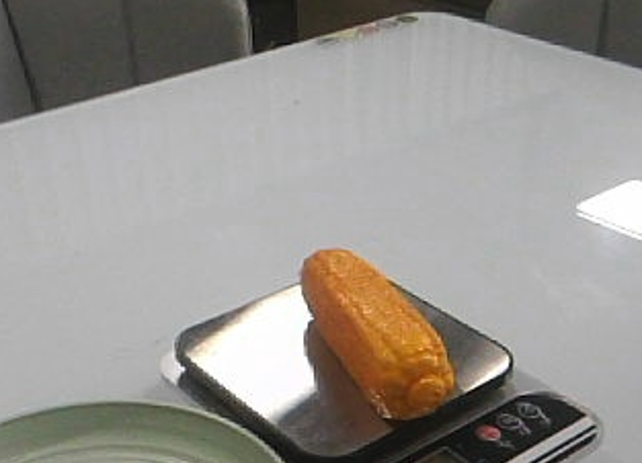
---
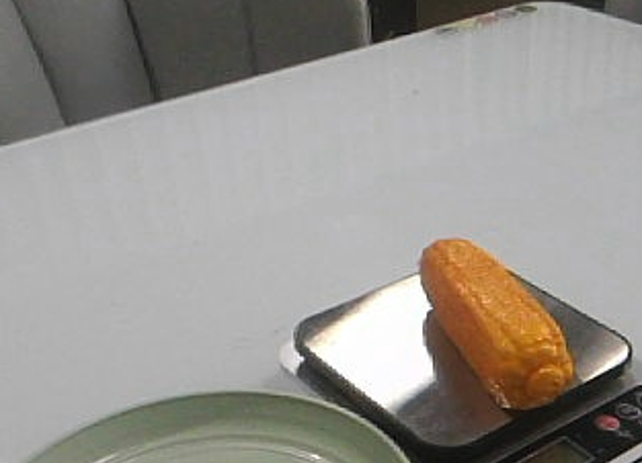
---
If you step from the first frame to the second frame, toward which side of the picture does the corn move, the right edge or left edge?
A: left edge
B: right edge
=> B: right edge
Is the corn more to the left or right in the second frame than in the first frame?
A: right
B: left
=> A: right
